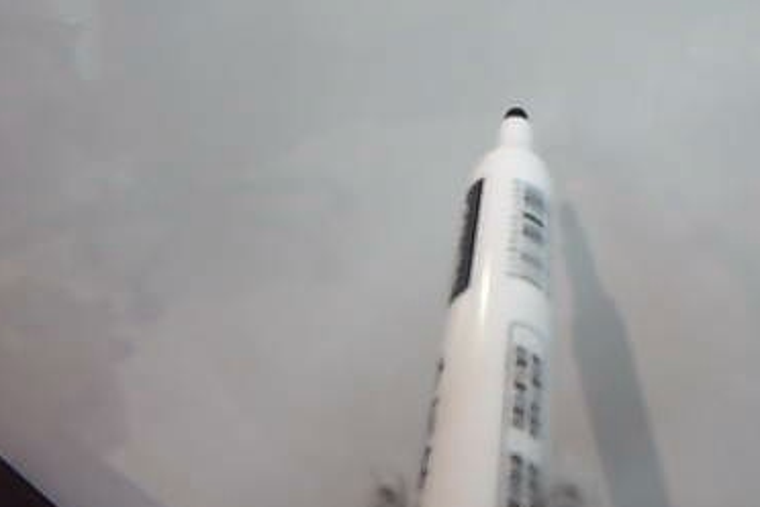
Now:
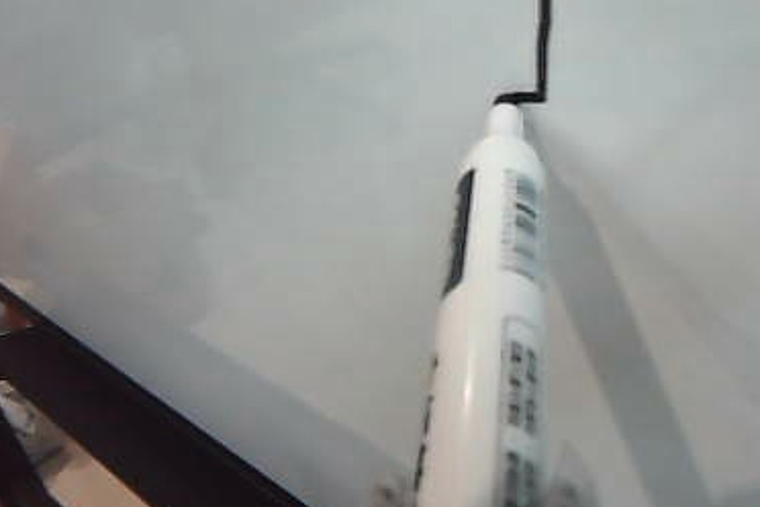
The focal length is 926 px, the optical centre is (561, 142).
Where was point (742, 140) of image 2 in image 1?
[675, 467]
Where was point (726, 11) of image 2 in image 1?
[670, 384]
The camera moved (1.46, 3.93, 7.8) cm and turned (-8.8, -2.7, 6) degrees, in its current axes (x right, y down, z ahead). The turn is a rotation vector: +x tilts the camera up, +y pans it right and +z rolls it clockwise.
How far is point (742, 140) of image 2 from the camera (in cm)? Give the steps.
Match in image 1: (675, 467)
Lens distortion: small
With the camera's turn undone = (675, 467) rotated by (8.8, 2.7, -6) degrees = (739, 301)
Parallax in y = 301 - 140 = 161 px
Pixels from centre = 301 - 142 = 159 px
Depth = (focal length × move down - pixels from centre × move ahead) / parallax = (926 × 3.93 - 159 × 7.8) / 161 = (3639.18 - 1240.2) / 161 = 2398.98 / 161 = 14.9 cm
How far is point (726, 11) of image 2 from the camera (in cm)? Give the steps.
Match in image 1: (670, 384)
Lens distortion: small
With the camera's turn undone = (670, 384) rotated by (8.8, 2.7, -6) degrees = (728, 224)
Parallax in y = 224 - 11 = 213 px
Pixels from centre = 224 - 142 = 82 px
Depth = (focal length × move down - pixels from centre × move ahead) / parallax = (926 × 3.93 - 82 × 7.8) / 213 = (3639.18 - 639.6) / 213 = 2999.58 / 213 = 14.1 cm
